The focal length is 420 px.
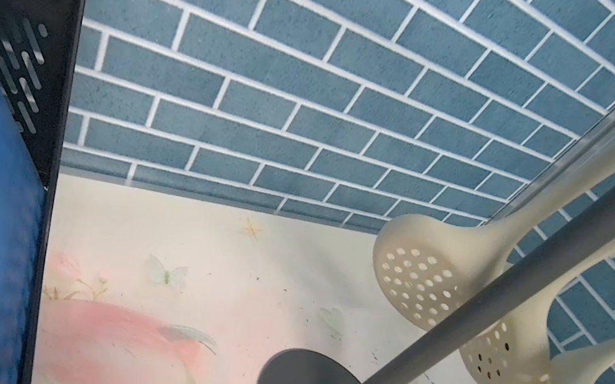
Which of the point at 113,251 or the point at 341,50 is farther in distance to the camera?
the point at 341,50

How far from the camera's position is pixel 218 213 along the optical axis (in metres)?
0.482

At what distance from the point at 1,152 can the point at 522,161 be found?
2.250 ft

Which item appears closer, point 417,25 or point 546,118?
point 417,25

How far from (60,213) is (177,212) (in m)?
0.124

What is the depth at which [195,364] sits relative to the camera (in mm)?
326

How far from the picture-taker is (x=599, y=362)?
0.261 meters

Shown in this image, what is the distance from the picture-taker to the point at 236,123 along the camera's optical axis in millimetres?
479

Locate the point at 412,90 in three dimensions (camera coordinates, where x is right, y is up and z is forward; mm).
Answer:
(112, 104, 545)

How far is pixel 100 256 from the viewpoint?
345mm

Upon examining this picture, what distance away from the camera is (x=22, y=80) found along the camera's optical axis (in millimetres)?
297

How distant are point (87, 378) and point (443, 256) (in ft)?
0.853

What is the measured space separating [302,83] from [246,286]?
8.35 inches

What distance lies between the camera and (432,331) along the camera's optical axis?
0.293 metres

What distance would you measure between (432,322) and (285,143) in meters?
0.269

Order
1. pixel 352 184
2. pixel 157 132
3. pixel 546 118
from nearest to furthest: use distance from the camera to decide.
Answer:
pixel 157 132
pixel 352 184
pixel 546 118

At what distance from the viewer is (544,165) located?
29.11 inches

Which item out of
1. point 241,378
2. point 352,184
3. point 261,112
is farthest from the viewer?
point 352,184

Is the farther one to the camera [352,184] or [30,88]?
[352,184]

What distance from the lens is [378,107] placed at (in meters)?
0.543

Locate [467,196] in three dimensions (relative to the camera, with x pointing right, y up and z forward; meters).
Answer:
(0.237, -0.015, 0.729)

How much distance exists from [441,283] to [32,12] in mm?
333

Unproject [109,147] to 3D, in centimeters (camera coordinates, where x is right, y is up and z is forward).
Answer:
(-21.8, 4.6, 43.5)
